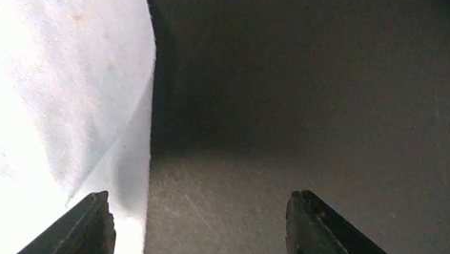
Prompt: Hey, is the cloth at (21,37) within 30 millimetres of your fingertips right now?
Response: No

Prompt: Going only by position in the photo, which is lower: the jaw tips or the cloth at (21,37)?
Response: The jaw tips

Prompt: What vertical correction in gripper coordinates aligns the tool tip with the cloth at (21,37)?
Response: Up 38 millimetres

